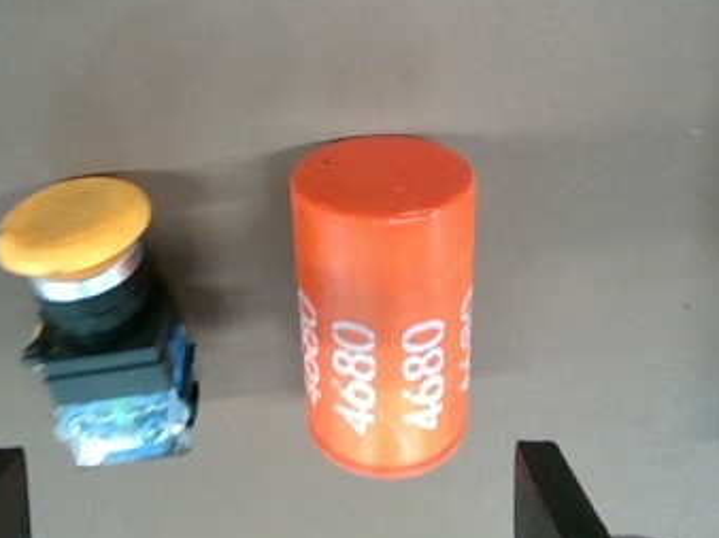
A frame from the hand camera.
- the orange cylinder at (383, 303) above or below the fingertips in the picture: Above.
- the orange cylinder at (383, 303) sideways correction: 2.4 cm to the right.
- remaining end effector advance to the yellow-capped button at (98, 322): 5.0 cm.
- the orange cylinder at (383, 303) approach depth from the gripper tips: 3.5 cm.
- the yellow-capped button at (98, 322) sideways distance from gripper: 4.9 cm to the left.
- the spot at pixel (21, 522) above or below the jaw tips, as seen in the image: Below.
